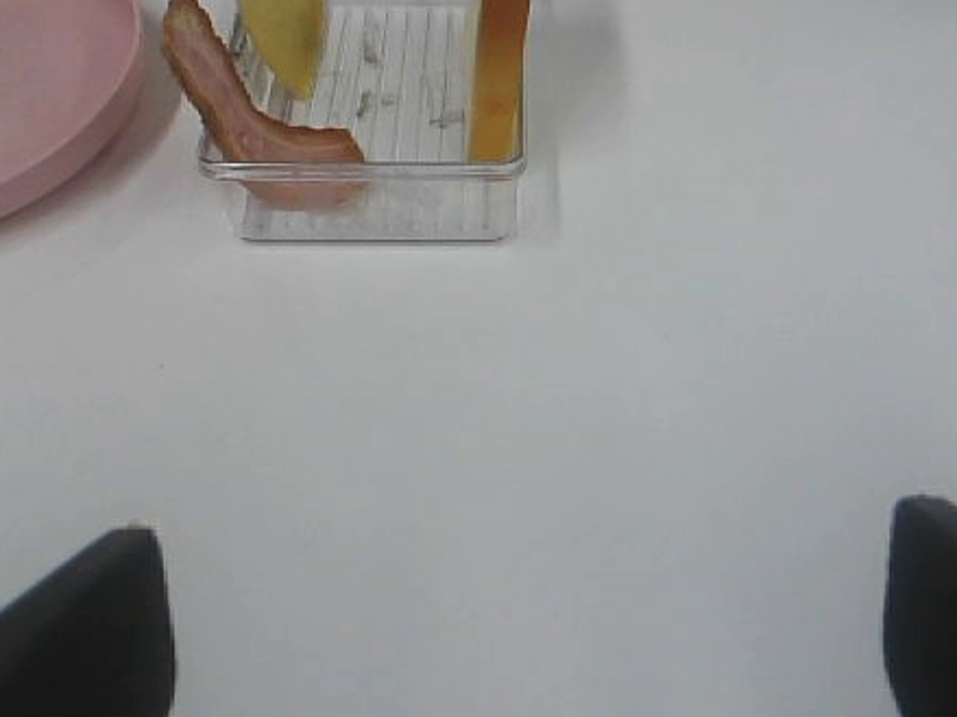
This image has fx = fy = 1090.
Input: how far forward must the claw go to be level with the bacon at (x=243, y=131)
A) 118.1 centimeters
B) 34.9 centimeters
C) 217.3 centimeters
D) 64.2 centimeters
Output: B
